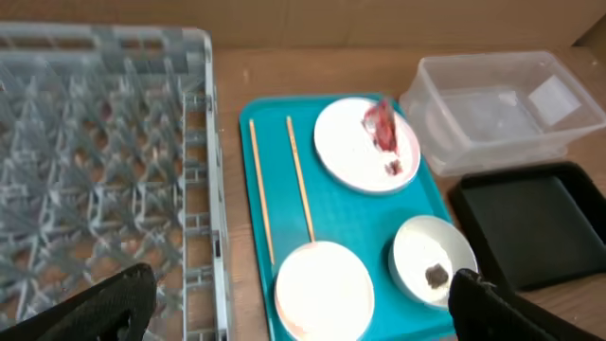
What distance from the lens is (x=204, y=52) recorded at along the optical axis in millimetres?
485

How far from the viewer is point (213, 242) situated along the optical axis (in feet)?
1.05

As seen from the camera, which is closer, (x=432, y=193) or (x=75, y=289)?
(x=75, y=289)

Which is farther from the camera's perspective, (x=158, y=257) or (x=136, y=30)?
(x=136, y=30)

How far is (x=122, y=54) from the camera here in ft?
1.54

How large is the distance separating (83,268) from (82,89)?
27.5cm

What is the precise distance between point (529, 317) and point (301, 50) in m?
0.65

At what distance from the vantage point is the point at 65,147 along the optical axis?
16.79 inches

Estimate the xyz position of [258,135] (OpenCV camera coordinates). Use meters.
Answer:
(-0.076, -0.059, 0.510)

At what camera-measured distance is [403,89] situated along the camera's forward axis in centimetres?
63.5

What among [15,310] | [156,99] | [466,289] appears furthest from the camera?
[156,99]

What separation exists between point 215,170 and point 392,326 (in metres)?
0.30

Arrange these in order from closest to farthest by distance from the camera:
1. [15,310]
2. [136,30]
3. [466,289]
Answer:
[466,289], [15,310], [136,30]

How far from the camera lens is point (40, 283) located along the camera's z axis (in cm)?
34.2

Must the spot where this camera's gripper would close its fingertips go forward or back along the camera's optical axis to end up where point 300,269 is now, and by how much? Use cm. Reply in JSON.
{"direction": "forward", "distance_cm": 28.9}

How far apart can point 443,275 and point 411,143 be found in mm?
226

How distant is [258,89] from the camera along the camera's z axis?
0.57 metres

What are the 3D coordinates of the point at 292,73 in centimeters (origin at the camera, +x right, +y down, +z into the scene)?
(-2.3, -19.2, 60.3)

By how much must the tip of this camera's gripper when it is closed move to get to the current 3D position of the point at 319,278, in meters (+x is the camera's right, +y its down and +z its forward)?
(0.021, 0.103, 0.296)

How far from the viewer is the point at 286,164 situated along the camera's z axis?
49.3 centimetres

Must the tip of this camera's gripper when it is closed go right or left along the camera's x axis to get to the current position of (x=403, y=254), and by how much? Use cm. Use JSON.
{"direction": "right", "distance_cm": 14.4}

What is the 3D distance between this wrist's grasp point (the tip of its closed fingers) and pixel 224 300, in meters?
0.23

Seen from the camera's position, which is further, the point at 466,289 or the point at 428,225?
the point at 428,225

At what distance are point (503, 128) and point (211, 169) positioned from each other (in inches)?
22.94

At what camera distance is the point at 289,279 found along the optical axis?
371mm

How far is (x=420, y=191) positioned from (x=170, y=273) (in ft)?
1.29

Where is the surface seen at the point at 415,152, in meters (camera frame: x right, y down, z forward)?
(0.193, -0.032, 0.533)
